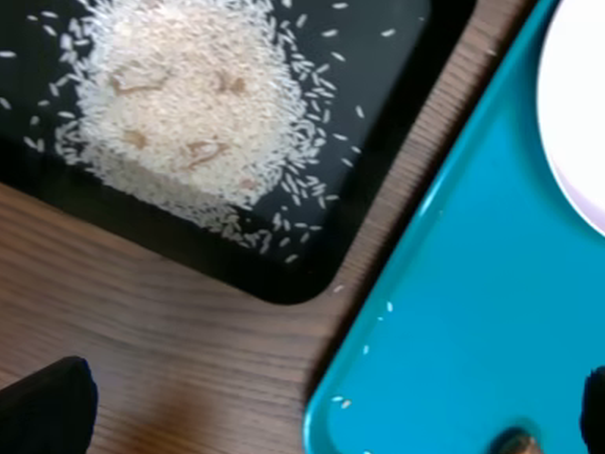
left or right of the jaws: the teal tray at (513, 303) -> right
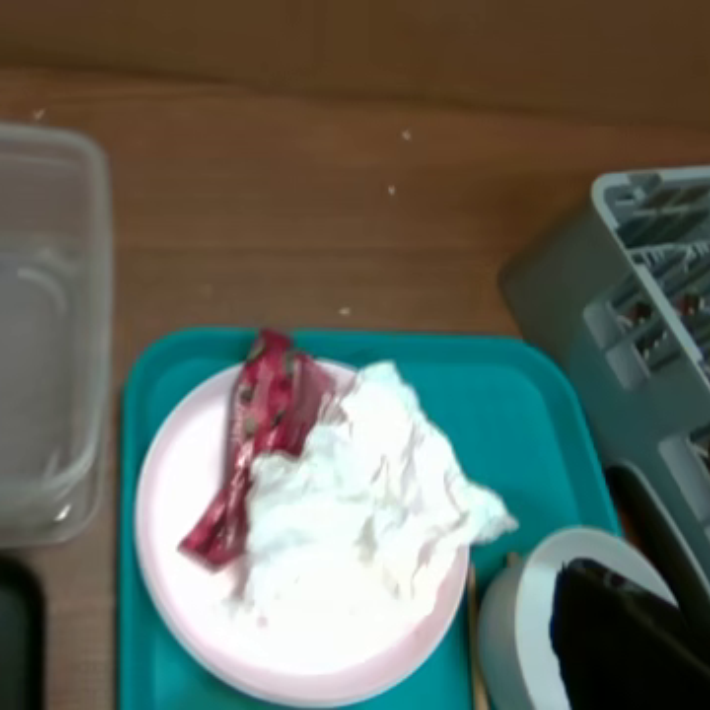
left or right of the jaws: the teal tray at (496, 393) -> right
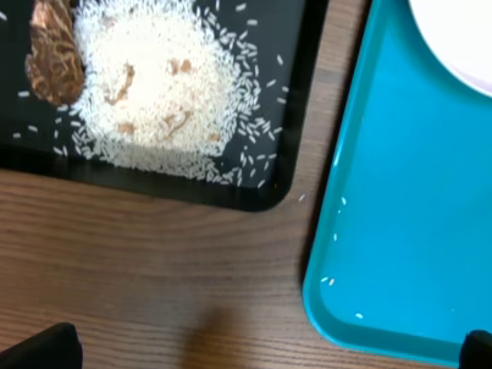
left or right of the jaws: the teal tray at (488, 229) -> right
